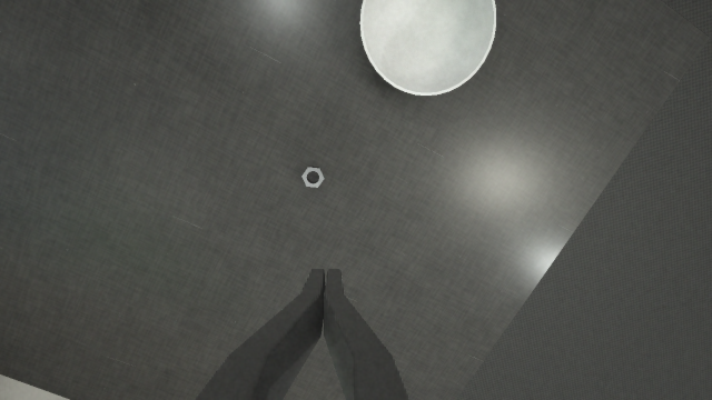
Query: How far left/right must the TCP travel to sit in line with the nut @ <308, 181>? A rough figure will do.
Result: left: 4 centimetres
Query: Advance the TCP 60 centimetres along its approach direction: would it remain short of the surface at <343, 263>? Yes or no?
Result: no
Query: Depth estimate for the nut @ <308, 181>, please. A rough figure will do.
Result: 43 centimetres
